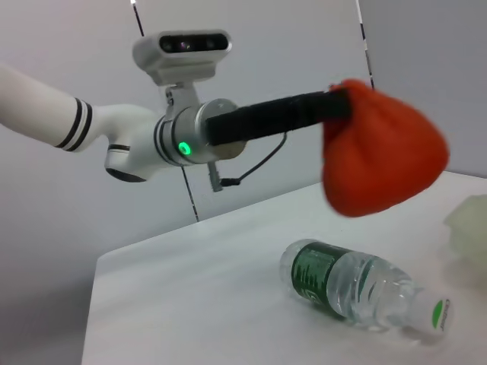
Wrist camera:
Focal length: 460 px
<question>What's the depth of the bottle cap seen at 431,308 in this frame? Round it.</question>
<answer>I'd estimate 14 inches.</answer>
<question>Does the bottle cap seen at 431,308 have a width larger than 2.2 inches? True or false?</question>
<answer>False.</answer>
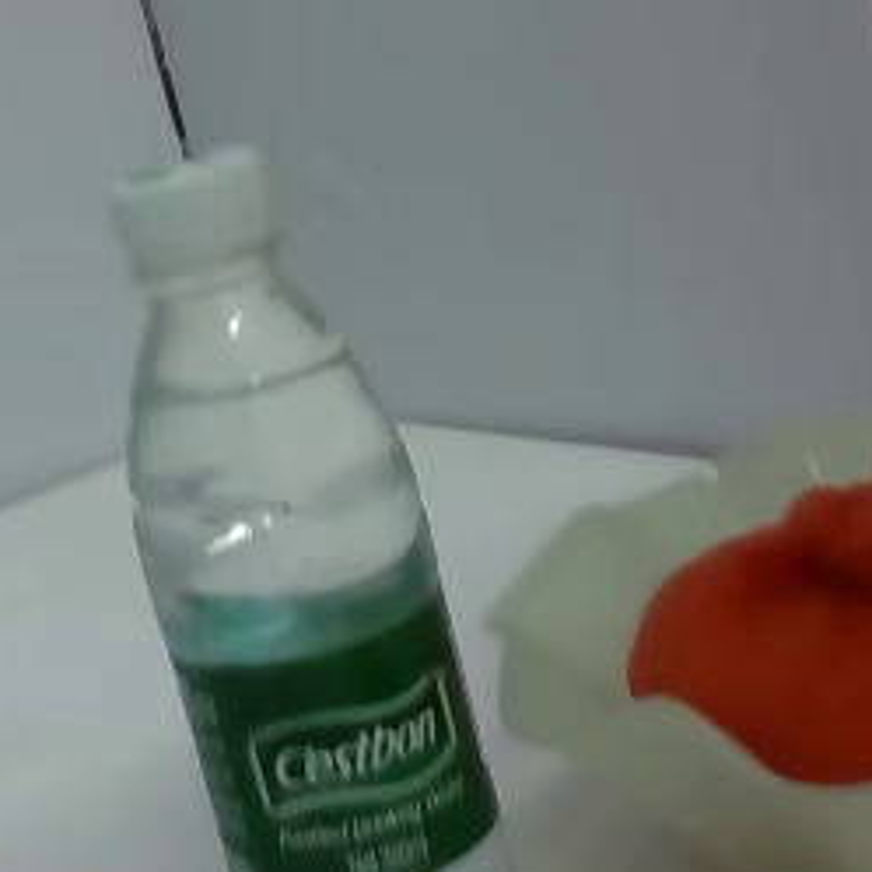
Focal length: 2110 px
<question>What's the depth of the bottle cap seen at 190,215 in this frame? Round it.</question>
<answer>I'd estimate 16 inches.</answer>
